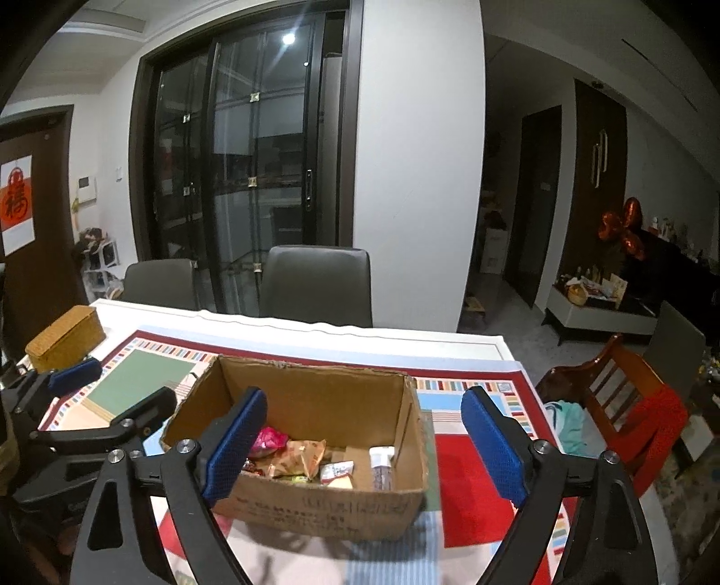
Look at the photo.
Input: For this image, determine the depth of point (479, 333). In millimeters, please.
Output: 1650 millimetres
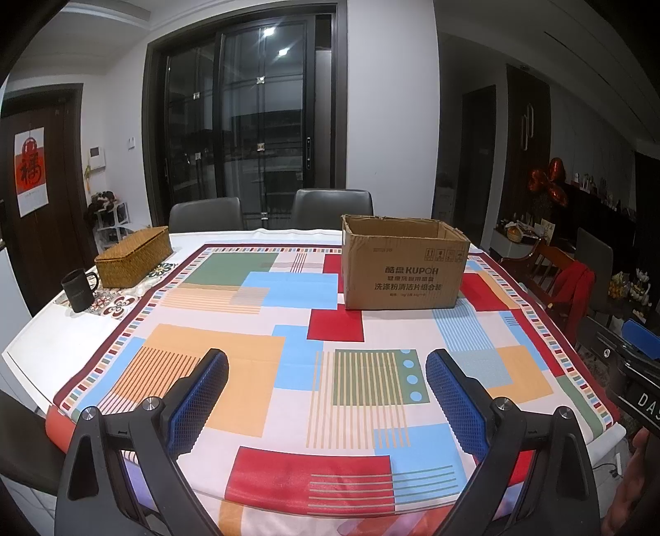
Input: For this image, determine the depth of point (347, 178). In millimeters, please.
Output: 1520 millimetres
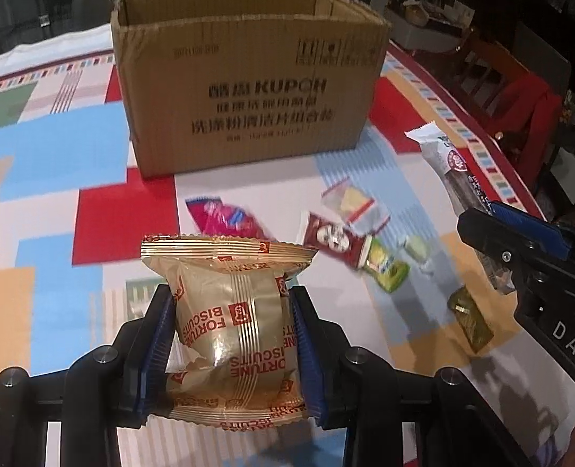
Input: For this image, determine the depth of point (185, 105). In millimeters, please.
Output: 235 millimetres
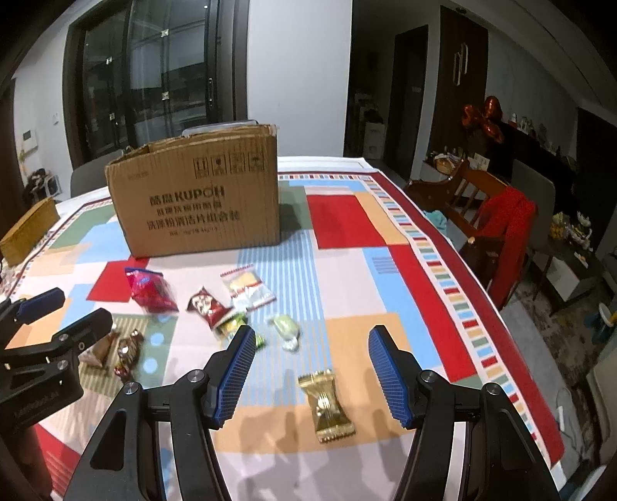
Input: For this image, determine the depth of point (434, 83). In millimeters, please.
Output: 1656 millimetres
